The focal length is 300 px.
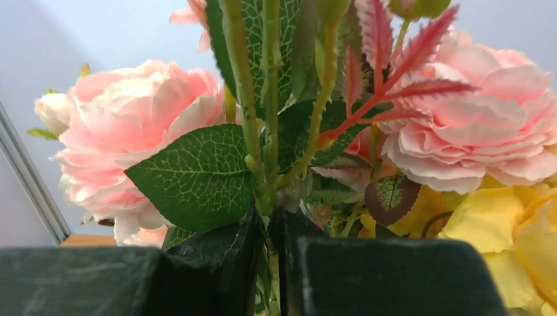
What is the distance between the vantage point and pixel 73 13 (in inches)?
21.85

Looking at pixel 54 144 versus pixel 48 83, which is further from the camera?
pixel 54 144

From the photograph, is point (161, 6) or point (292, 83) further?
point (161, 6)

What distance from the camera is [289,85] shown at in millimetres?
103

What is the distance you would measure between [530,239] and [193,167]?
0.121 metres

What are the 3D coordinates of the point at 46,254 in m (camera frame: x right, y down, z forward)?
(-0.027, 0.011, 0.035)

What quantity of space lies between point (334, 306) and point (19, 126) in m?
0.916

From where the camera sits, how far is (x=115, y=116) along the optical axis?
111 mm

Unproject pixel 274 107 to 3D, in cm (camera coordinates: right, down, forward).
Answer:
(-0.1, -1.6, 9.7)

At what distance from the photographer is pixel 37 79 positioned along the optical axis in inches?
25.05

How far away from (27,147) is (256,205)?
0.867 meters

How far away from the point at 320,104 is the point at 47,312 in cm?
8.5

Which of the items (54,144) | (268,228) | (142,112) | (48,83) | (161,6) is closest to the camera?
(268,228)

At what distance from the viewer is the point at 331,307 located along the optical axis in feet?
0.099

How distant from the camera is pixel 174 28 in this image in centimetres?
53.8

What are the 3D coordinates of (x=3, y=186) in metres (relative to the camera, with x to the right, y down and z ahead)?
(-0.653, 0.069, 0.718)

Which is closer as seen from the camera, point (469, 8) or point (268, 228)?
point (268, 228)

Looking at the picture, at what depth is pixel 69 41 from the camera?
1.912 ft

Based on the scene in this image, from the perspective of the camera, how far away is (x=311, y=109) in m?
0.103

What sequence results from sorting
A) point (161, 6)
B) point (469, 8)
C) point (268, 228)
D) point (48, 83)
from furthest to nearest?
point (48, 83) > point (161, 6) > point (469, 8) > point (268, 228)

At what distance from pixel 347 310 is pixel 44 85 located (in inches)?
31.84

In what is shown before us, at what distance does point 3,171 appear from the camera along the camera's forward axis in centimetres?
71.8

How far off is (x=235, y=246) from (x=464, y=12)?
506mm
